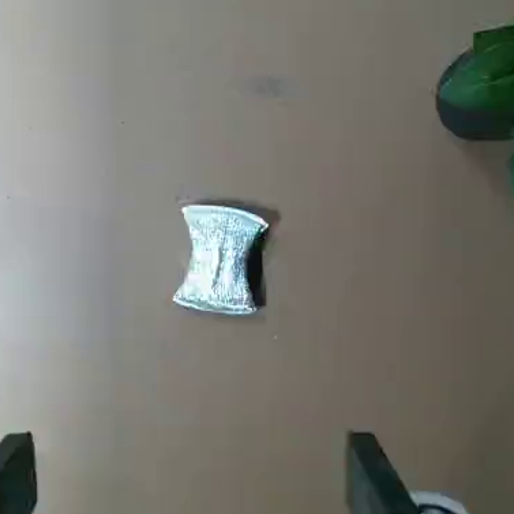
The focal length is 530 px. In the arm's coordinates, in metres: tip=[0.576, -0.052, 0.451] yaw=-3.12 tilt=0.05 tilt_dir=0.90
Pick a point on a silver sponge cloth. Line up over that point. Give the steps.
Silver sponge cloth: at (222, 262)
Spot straight below the gripper: (229, 243)
Offset right in the picture ~ -0.007 m
Offset up in the picture ~ -0.021 m
Picture right, in the arm's axes = (cos(yaw), sin(yaw)) = (cos(-3.12), sin(-3.12)) = (-1.000, -0.022)
Picture up, in the arm's axes = (-sin(yaw), cos(yaw)) = (0.022, -1.000)
Move = offset right * picture right + offset up * picture up = -0.007 * (-1.000, -0.022) + (-0.021) * (0.022, -1.000) = (0.007, 0.021) m
New position = tip + move = (0.576, -0.052) + (0.007, 0.021) = (0.583, -0.031) m
Length of the move = sqrt(0.007**2 + 0.021**2) = 0.022 m
Lined up before the move (within 0.02 m)? 0.022 >= 0.02, so no
